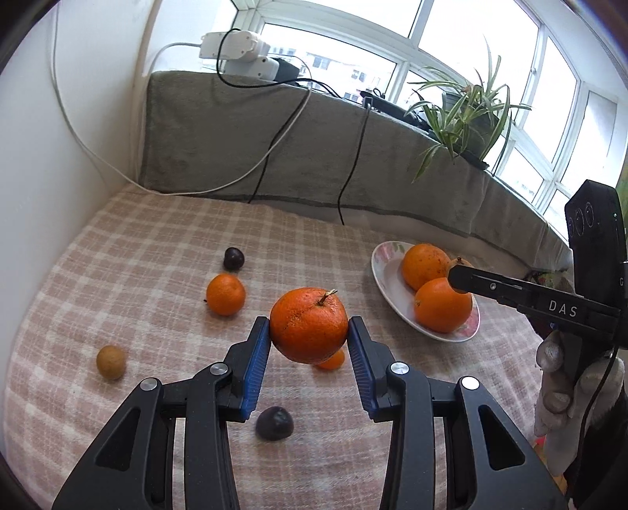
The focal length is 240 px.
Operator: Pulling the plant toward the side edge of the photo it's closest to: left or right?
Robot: right
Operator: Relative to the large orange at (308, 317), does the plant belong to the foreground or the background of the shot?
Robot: the background
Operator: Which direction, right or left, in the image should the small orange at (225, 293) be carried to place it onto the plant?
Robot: right
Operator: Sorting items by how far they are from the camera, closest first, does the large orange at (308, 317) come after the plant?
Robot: no
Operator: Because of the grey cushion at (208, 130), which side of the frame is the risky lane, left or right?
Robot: left
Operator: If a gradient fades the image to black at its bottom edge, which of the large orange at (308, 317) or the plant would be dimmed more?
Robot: the large orange
